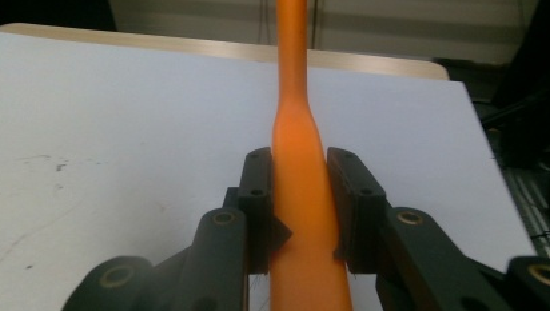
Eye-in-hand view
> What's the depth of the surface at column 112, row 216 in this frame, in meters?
0.191
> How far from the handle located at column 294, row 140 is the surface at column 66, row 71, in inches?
14.4
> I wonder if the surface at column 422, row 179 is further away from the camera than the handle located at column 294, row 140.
Yes
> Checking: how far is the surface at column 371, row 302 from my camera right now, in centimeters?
14.8
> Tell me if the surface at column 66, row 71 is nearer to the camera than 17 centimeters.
No
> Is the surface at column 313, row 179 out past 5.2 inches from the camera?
No
